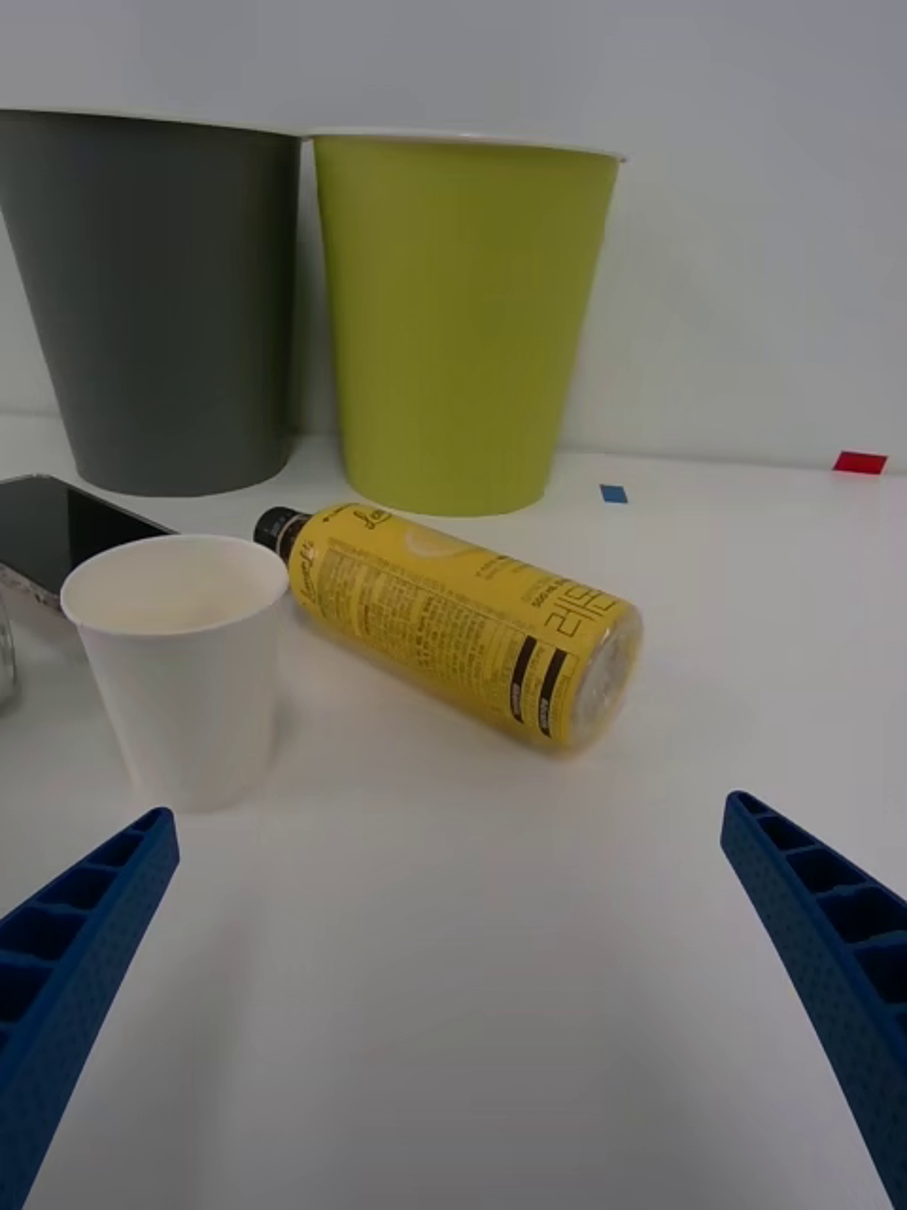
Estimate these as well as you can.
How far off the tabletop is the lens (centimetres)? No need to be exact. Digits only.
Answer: 20
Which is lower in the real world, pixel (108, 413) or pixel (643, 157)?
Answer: pixel (108, 413)
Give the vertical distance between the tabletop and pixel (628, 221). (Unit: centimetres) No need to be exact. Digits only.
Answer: 19
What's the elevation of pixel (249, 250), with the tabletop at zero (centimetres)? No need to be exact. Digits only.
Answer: 16
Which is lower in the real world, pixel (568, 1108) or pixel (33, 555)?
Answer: pixel (568, 1108)
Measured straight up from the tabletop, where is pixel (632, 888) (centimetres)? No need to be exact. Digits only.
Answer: 0
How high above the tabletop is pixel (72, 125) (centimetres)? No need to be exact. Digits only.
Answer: 22
